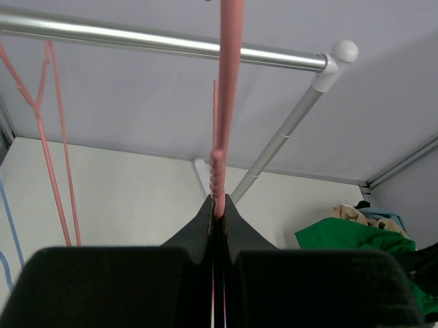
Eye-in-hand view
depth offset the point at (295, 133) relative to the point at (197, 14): 29.8 centimeters.
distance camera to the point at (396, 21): 50.6 centimeters.
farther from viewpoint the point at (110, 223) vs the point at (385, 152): The point at (385, 152).
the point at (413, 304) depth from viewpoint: 3.1 centimeters.
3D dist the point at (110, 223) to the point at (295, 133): 54.3 centimeters.
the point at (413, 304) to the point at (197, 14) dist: 52.5 centimeters.
